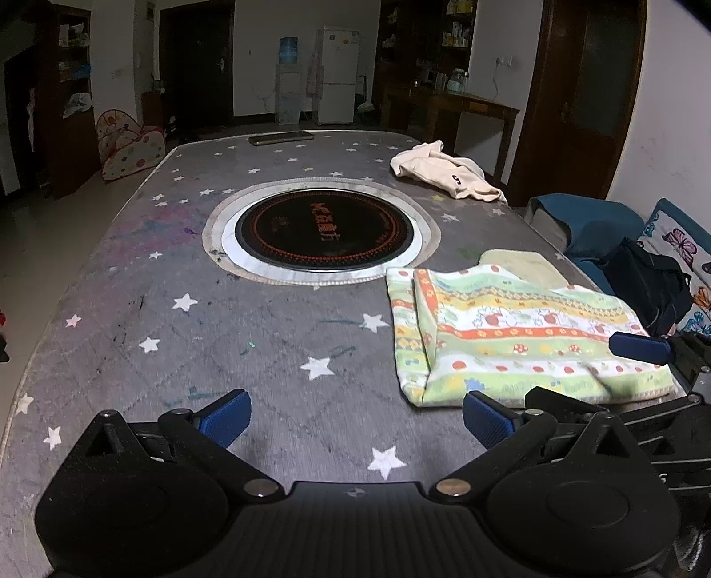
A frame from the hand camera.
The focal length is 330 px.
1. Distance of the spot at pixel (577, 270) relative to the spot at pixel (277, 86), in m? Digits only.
4.550
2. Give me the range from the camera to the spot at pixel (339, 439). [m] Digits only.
0.204
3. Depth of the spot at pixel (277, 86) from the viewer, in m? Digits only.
3.568
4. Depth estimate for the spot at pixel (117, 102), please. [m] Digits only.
2.347
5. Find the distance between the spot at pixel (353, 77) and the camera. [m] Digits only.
3.485
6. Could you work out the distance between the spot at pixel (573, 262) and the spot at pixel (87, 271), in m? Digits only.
1.355
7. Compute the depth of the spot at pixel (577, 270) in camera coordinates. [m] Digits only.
0.402
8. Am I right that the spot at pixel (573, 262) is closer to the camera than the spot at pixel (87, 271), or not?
No
